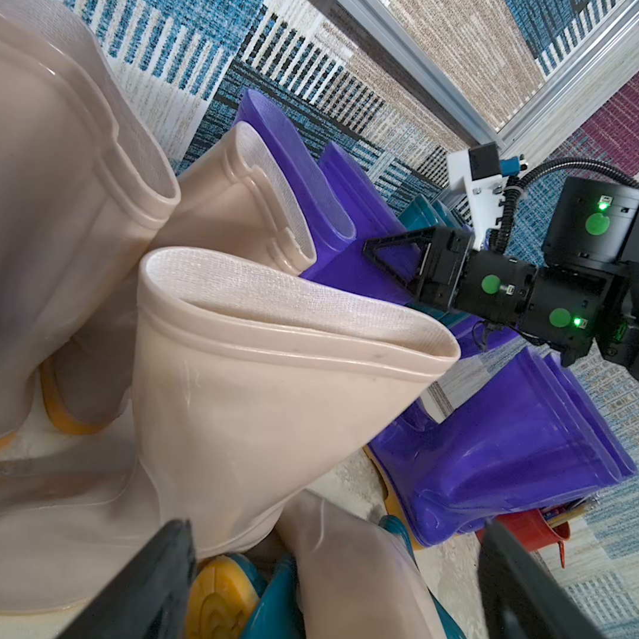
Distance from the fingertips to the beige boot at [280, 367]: 8.6cm.
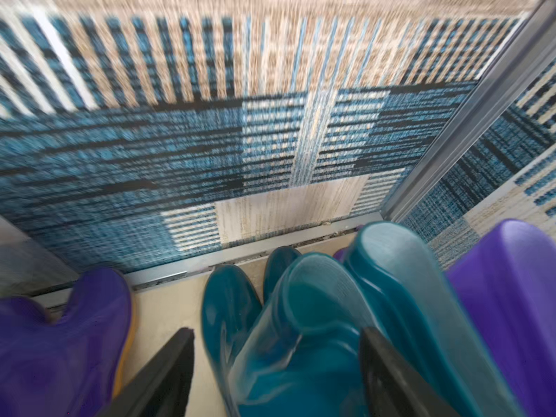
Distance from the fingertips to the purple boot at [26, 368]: 22.1cm.
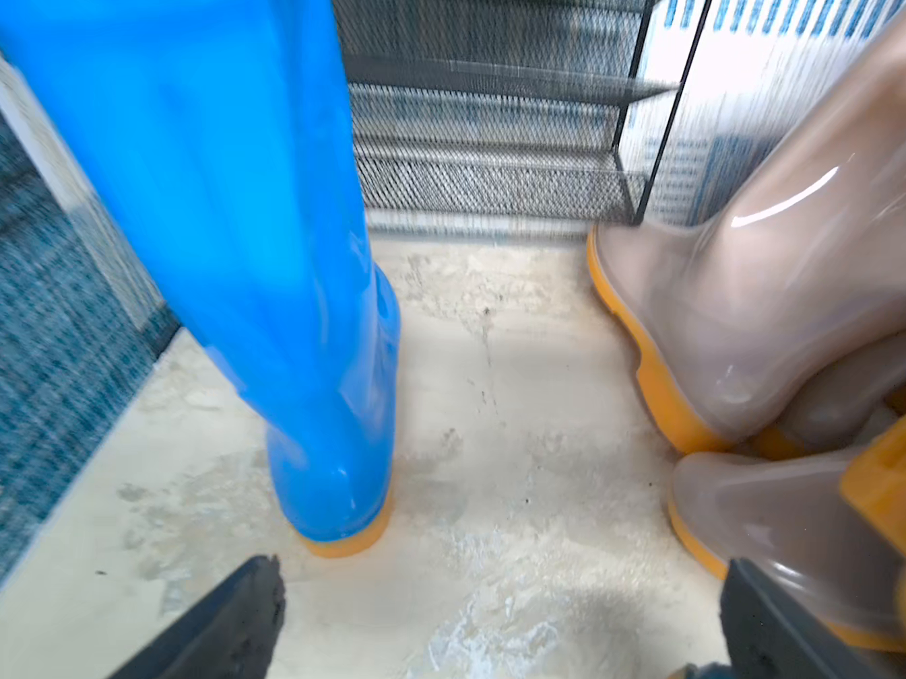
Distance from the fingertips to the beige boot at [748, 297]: 22.6cm.
